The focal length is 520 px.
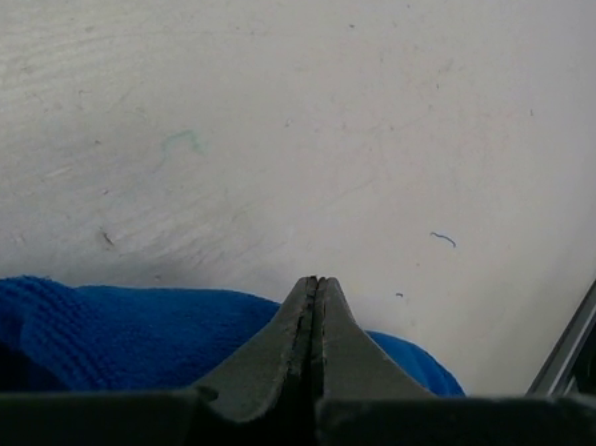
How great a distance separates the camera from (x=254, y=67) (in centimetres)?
18.2

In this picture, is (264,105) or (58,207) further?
(264,105)

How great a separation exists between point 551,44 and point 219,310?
33.5 centimetres

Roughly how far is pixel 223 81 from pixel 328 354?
0.113 m

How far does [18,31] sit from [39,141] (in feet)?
0.092

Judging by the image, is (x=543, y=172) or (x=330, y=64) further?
(x=543, y=172)

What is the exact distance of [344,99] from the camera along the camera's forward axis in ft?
0.699

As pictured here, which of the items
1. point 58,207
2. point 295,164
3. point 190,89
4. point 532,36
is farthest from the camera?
point 532,36

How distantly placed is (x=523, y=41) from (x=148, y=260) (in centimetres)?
28.6

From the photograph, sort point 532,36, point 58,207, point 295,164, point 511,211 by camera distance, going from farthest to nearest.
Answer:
1. point 532,36
2. point 511,211
3. point 295,164
4. point 58,207

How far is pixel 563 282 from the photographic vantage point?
0.370m

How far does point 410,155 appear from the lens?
0.796ft

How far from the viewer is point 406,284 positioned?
9.51 inches

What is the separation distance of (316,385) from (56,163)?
0.326 ft

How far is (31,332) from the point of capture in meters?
0.119

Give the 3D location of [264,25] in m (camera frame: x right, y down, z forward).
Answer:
(-0.012, -0.071, 0.185)

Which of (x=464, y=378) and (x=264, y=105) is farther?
(x=464, y=378)

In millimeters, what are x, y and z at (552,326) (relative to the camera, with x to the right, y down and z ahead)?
(181, 74, 357)

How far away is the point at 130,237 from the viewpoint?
6.09 inches

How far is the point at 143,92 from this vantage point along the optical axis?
6.15 inches

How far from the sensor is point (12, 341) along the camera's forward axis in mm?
123

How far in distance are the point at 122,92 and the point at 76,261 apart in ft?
0.161

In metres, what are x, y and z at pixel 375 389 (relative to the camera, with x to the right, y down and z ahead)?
(0.011, 0.024, 0.075)
